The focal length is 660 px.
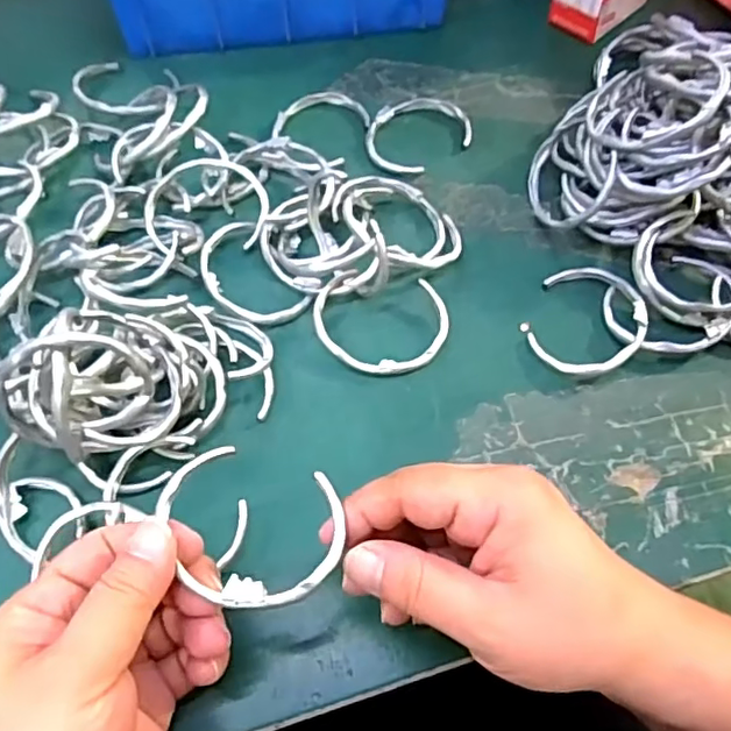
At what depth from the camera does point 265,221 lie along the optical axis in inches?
14.25

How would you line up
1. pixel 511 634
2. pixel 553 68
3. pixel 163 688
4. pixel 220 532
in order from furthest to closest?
pixel 553 68
pixel 220 532
pixel 163 688
pixel 511 634

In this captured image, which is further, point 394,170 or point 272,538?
point 394,170

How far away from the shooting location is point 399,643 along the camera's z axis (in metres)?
0.267

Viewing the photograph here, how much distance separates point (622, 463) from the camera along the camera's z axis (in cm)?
30.5

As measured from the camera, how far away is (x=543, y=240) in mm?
374

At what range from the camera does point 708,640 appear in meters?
0.225

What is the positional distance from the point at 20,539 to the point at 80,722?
0.123 meters

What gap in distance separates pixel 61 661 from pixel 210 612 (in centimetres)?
4.9

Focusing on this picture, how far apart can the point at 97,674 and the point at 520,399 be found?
21.5 cm

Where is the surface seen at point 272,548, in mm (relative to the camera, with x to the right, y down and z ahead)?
(-40, 79, 286)

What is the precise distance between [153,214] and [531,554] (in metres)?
0.275

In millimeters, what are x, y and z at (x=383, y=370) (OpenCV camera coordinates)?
(9, 3, 324)

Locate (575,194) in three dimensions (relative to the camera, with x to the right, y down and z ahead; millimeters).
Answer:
(118, -96, 372)

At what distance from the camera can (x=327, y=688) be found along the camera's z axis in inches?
10.31

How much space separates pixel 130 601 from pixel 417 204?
0.262 metres

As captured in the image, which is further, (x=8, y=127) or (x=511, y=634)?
(x=8, y=127)

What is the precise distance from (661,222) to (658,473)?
5.14 inches

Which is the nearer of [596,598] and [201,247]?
[596,598]

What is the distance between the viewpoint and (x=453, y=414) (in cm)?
32.0

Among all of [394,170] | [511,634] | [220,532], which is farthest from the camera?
[394,170]

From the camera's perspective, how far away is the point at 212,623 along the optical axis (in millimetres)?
226

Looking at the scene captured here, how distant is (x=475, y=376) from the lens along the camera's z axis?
1.082 ft
